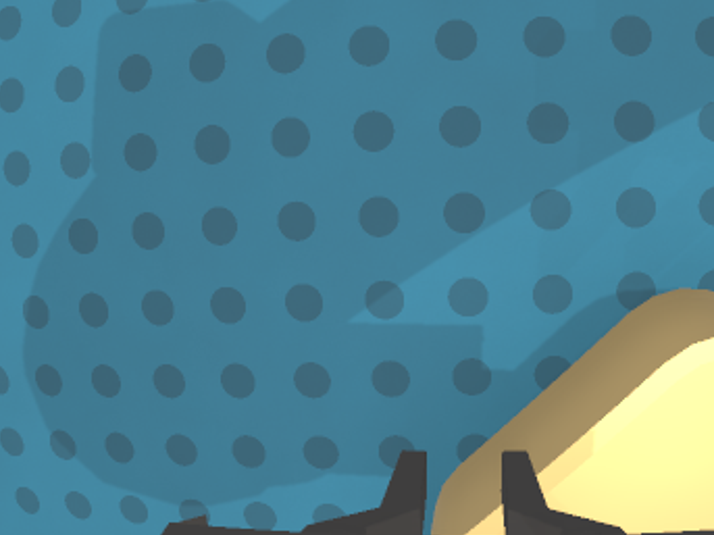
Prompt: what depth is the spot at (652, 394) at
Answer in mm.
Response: 145 millimetres or so.

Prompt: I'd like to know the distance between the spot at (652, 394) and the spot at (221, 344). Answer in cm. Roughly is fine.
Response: About 12 centimetres.

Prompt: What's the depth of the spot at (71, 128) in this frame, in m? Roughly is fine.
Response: 0.20 metres from the camera.

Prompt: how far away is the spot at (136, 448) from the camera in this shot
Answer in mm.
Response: That's 221 millimetres.

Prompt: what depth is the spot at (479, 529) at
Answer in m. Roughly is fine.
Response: About 0.16 metres.

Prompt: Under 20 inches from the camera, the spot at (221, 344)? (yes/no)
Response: yes

